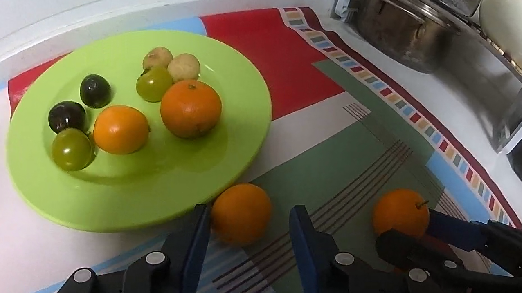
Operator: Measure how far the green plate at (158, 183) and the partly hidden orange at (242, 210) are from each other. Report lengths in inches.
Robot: 2.1 inches
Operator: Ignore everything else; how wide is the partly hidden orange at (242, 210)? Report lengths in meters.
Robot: 0.030 meters
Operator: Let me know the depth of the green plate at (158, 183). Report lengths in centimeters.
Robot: 13.7 centimeters
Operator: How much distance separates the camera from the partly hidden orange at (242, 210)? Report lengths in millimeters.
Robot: 122 millimeters
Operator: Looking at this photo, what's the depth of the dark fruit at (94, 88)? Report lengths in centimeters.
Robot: 16.4 centimeters
